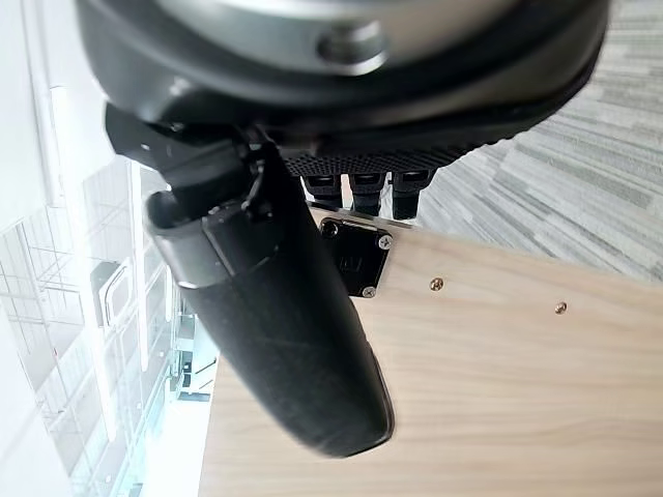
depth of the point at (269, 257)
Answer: 5.9 centimetres
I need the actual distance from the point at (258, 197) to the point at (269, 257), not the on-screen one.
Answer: 1.1 centimetres
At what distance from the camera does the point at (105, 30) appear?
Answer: 4.5 centimetres
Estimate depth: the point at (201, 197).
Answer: 5.7 centimetres
